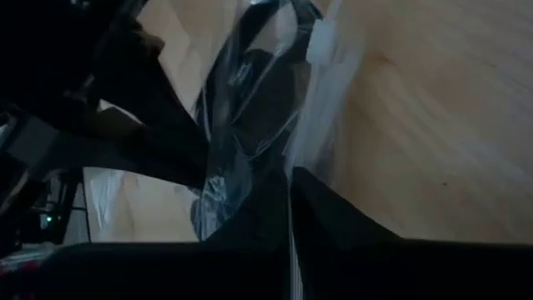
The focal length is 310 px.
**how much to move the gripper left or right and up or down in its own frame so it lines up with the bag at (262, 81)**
left 0.3 in, up 0.9 in

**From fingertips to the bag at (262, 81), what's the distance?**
around 2.5 in

